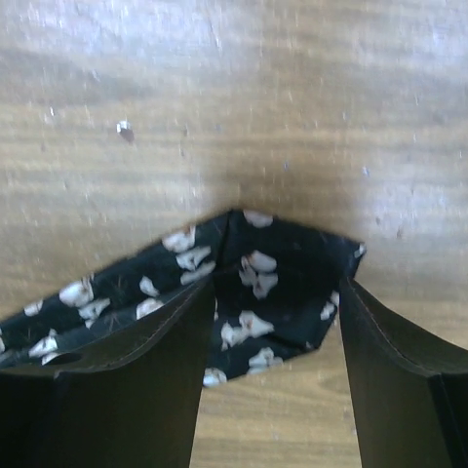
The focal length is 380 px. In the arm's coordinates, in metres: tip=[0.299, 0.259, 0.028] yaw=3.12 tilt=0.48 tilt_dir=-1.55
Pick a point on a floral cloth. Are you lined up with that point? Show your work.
Floral cloth: at (276, 270)
Spot straight below the gripper: (276, 274)
Offset right in the image ~ 0.000 m
Offset up in the image ~ 0.002 m
Image right, in the arm's axes = (cos(yaw), sin(yaw)) = (cos(3.12), sin(3.12)) = (-1.000, 0.022)
Image up, in the arm's axes = (-sin(yaw), cos(yaw)) = (-0.022, -1.000)
Move = offset right * image right + offset up * image up = 0.000 * (-1.000, 0.022) + 0.002 * (-0.022, -1.000) = (0.000, -0.002) m
New position = tip + move = (0.299, 0.259) + (0.000, -0.002) = (0.299, 0.257) m
Distance to move = sqrt(0.000**2 + (-0.002)**2) = 0.002 m
Lined up (within 0.02 m)? 0.002 < 0.02, so yes
